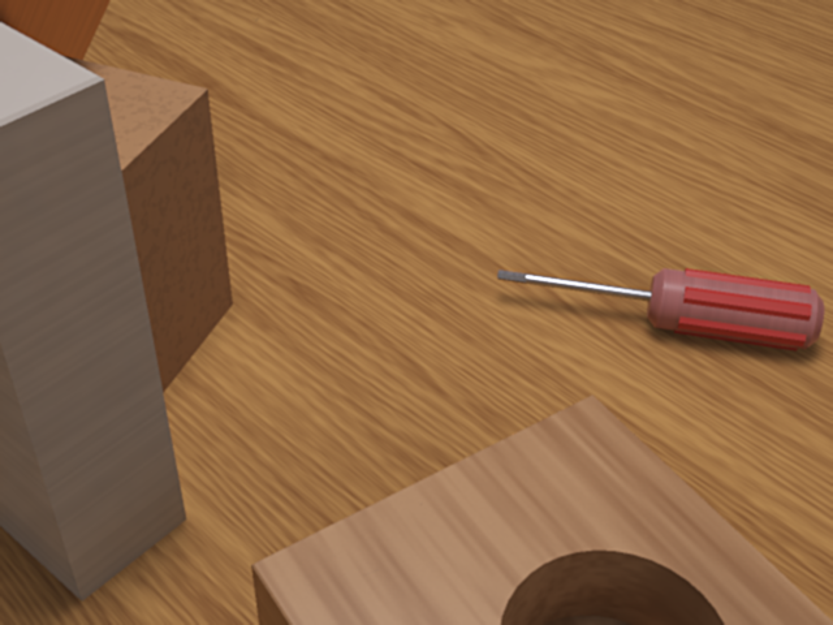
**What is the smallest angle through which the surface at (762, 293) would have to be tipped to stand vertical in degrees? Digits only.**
84

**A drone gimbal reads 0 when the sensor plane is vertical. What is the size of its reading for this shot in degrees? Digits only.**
42

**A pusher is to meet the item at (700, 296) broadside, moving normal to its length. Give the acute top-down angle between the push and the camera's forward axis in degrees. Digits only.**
11

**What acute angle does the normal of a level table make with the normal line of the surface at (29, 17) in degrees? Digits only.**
58

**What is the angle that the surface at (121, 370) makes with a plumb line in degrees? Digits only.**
0

